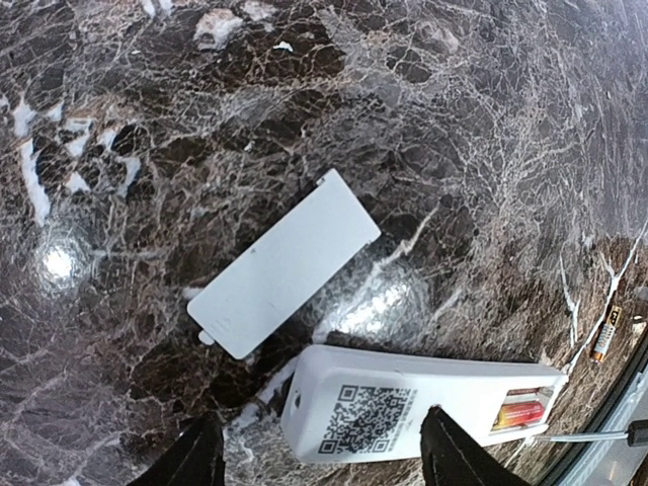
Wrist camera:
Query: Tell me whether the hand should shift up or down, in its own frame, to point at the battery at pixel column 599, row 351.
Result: down
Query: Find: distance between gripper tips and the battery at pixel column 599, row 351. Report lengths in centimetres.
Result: 22.2
